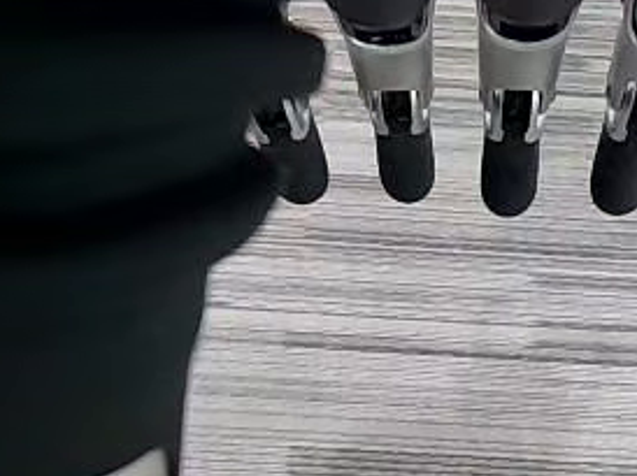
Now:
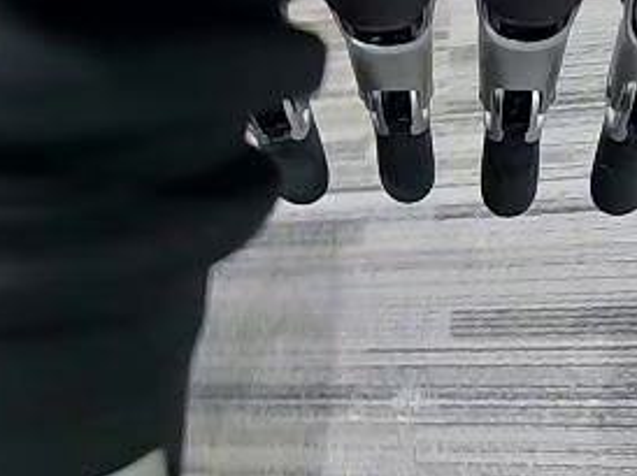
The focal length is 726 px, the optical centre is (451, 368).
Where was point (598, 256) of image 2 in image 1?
[445, 401]
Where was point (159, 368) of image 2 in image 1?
on the gripper
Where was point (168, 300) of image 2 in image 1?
on the gripper
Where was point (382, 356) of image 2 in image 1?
out of view
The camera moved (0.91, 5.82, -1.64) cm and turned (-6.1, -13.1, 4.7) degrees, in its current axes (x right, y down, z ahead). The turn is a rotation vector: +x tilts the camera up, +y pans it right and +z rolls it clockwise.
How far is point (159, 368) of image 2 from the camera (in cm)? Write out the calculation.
Same point in image 1: it moves with the camera, so can't triangulate
Depth by eye ≈ 7.6 cm
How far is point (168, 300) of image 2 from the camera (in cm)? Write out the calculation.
Same point in image 1: it moves with the camera, so can't triangulate
Depth by eye ≈ 7.2 cm
